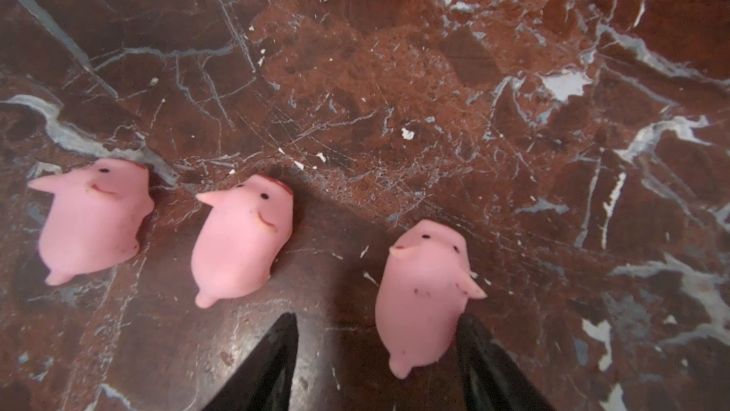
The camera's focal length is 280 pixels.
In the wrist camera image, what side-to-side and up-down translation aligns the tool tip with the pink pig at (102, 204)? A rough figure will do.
Move the gripper 4 inches to the left and 1 inch up.
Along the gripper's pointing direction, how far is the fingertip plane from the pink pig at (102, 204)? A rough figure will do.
1 inch along the approach axis.
